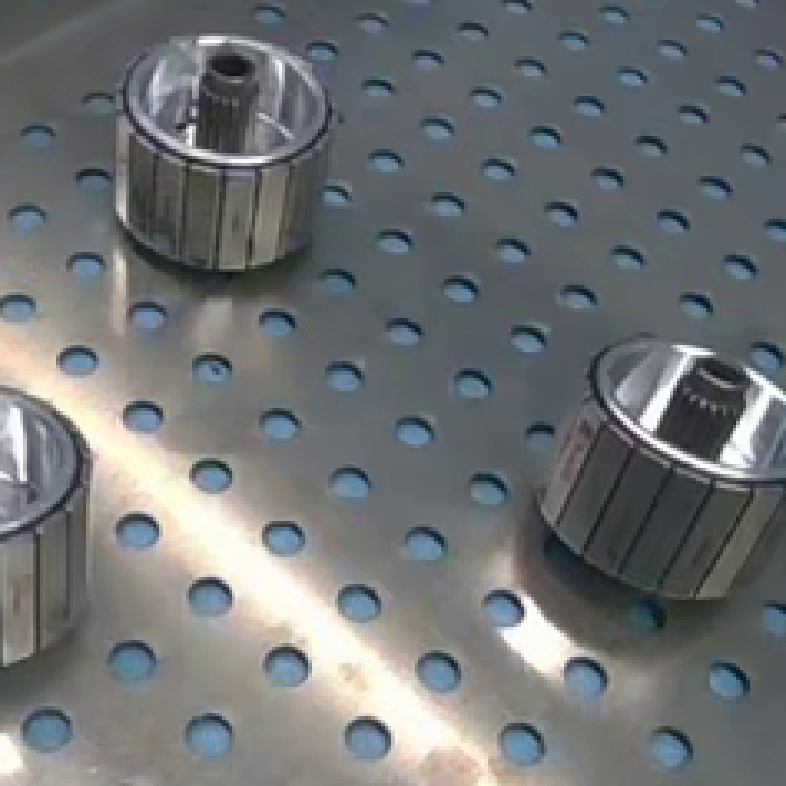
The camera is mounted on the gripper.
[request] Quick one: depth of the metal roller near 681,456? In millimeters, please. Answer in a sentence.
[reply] The metal roller near 681,456 appears at a camera distance of 189 millimeters.
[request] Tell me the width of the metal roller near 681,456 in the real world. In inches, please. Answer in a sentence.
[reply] Edge to edge, the metal roller near 681,456 spans 1.3 inches.
